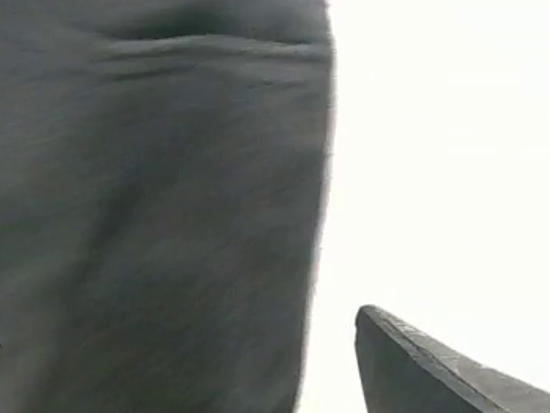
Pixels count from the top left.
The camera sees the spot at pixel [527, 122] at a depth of 18.0 centimeters.
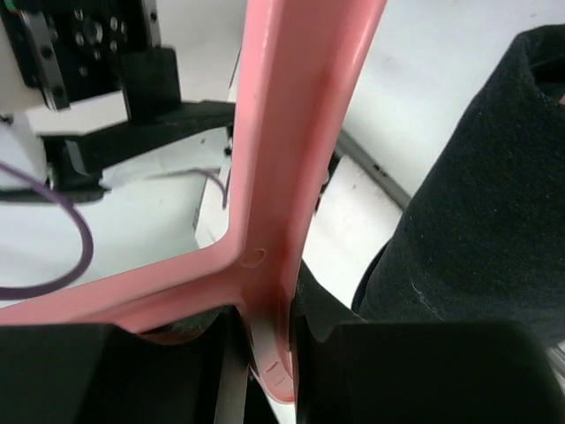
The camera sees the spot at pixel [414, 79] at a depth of 41.7 centimeters.
